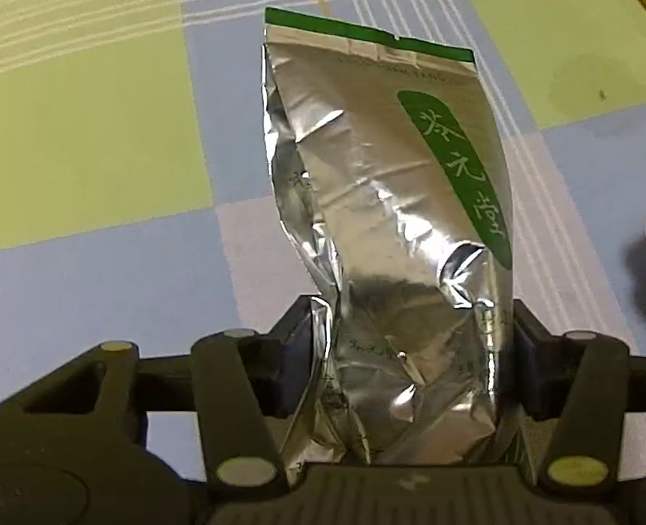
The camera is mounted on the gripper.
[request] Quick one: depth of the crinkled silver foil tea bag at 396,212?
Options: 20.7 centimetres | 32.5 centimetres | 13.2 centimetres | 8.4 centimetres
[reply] 13.2 centimetres
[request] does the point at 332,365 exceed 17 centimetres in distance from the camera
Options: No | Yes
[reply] No
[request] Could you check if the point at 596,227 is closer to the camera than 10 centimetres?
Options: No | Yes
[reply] No
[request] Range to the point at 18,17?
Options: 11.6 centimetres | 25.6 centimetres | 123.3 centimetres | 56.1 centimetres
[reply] 25.6 centimetres
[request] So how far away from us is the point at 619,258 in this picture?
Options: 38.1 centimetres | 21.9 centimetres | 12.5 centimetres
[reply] 21.9 centimetres
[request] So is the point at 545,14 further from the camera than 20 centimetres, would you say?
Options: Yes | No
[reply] Yes
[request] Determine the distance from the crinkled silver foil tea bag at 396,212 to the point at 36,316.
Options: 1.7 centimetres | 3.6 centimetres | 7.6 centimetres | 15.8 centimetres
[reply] 15.8 centimetres
